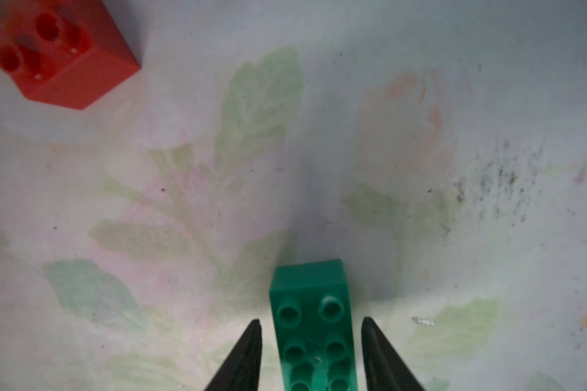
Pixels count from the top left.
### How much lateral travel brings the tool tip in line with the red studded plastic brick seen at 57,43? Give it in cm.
left: 8.1 centimeters

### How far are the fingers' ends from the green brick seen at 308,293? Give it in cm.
2.1 centimeters

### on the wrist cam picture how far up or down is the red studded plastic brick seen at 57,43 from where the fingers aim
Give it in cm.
up: 9.8 centimeters

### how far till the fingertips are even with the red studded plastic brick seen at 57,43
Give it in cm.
2.1 centimeters

